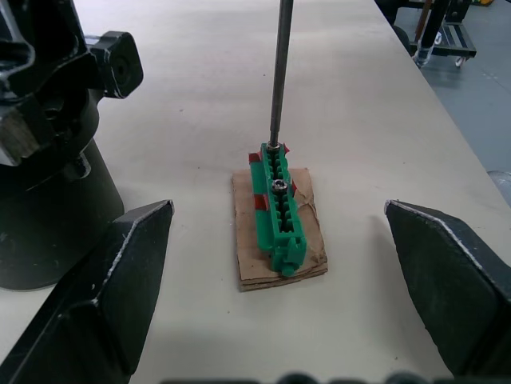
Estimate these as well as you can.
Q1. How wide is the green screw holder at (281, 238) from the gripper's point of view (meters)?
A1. 0.013 meters

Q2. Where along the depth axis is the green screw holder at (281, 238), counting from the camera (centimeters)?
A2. 8.5 centimeters

